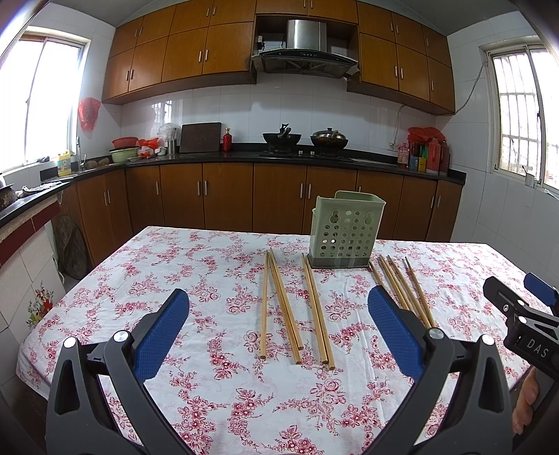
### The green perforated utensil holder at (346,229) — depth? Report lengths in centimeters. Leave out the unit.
39

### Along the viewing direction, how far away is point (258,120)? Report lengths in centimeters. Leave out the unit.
186

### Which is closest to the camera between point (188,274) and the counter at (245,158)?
point (188,274)

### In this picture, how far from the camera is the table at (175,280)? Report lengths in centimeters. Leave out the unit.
34

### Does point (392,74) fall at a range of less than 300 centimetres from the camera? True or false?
true

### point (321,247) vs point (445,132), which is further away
point (445,132)

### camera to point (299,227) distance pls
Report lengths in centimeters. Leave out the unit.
164

